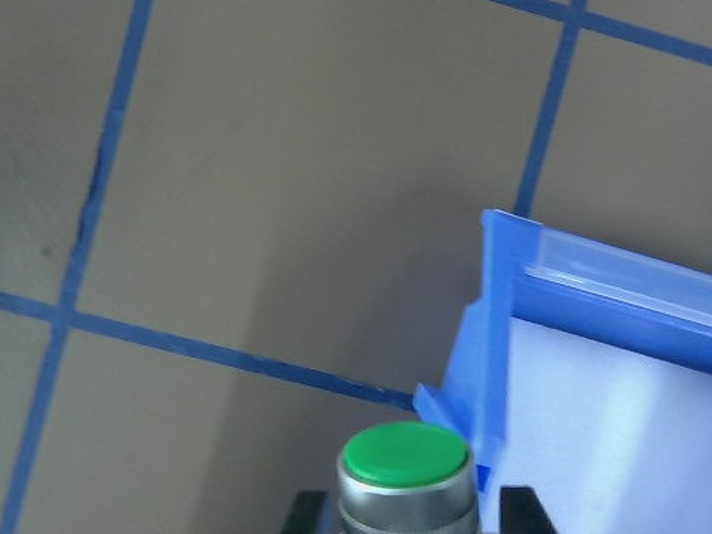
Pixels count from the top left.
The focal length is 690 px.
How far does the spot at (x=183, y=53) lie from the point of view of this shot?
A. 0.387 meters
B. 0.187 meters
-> A
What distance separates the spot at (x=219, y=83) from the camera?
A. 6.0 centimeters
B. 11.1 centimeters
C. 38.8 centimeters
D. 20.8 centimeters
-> C
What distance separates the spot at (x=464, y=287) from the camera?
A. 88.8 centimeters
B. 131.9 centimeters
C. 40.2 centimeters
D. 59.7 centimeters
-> C
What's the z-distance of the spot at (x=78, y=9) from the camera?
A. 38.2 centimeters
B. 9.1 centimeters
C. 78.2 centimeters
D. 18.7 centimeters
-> A
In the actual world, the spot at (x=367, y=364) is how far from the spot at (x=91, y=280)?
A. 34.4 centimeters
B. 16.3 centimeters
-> B
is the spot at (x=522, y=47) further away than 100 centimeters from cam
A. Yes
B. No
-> B
